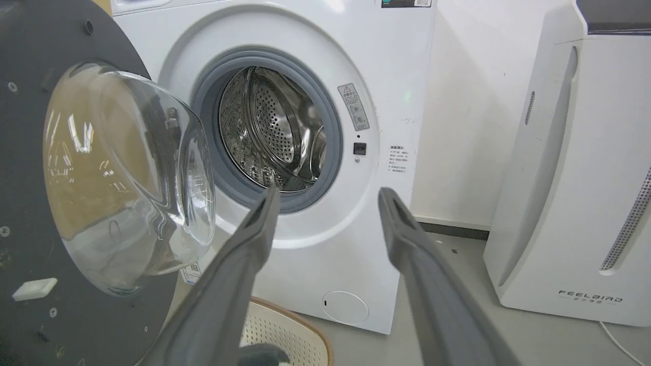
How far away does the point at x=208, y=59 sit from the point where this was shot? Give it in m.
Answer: 0.471 m
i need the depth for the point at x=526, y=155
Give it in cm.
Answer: 60.1 cm
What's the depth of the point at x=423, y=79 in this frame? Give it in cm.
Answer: 36.4 cm
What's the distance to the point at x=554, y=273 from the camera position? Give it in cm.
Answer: 58.6 cm
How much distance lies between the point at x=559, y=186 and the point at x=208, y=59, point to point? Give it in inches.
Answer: 29.4 in
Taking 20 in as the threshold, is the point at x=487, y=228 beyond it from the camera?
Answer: Yep
